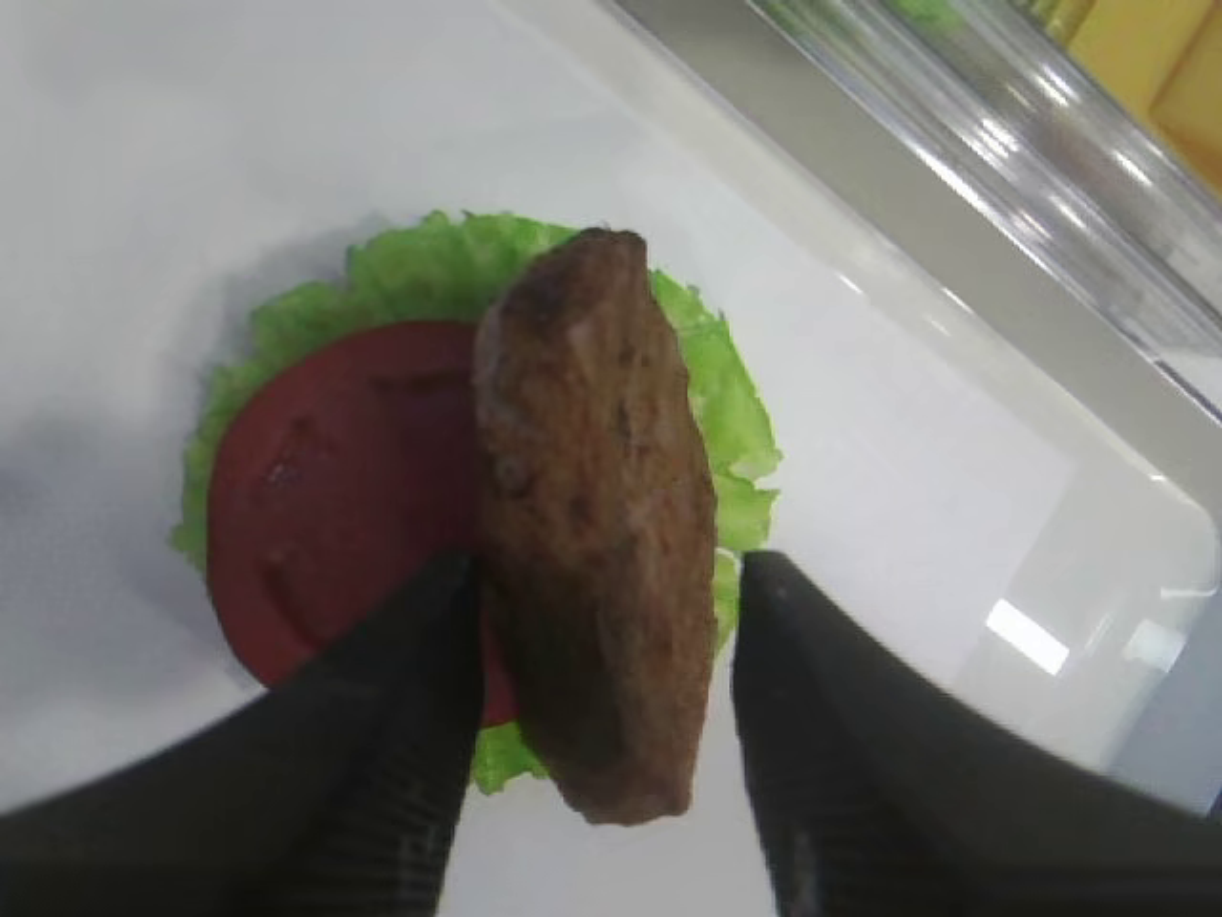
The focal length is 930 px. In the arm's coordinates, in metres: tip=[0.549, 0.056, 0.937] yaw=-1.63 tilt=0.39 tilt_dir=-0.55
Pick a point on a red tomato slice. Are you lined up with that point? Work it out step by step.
Red tomato slice: pixel (340, 488)
Where the gripper would land: (613, 620)
Offset right in the picture ≈ -0.040 m
Offset up in the picture ≈ 0.012 m
Picture right, in the arm's axes = (cos(yaw), sin(yaw)) = (cos(-1.63), sin(-1.63)) = (-0.059, -0.998)
Picture up, in the arm's axes = (-sin(yaw), cos(yaw)) = (0.998, -0.059)
Move = offset right × picture right + offset up × picture up = -0.040 × (-0.059, -0.998) + 0.012 × (0.998, -0.059) = (0.014, 0.039) m
New position = tip + move = (0.549, 0.056) + (0.014, 0.039) = (0.563, 0.095) m
Distance to move = √(0.014² + 0.039²) = 0.041 m
Lined up (within 0.02 m)? 0.041 ≥ 0.02, so no
